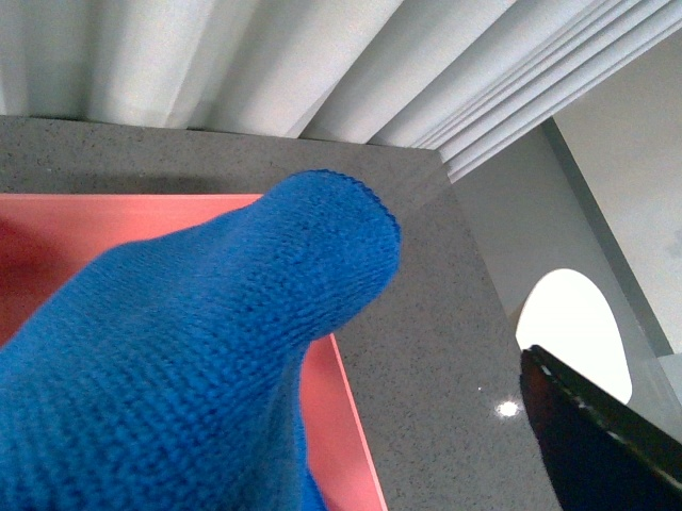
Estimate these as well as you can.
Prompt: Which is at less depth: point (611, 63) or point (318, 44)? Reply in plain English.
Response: It looks like point (318, 44) is nearer.

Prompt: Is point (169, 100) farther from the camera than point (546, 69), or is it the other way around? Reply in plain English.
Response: The farther one is point (546, 69).

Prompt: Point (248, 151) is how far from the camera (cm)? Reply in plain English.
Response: Looks like 55.3 cm.

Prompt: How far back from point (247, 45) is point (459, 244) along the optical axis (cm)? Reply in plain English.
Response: Looks like 24.1 cm.

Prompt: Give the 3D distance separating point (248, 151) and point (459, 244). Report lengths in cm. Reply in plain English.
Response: Somewhere around 38.2 cm.

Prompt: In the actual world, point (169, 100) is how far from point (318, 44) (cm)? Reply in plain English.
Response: 16.6 cm or so.

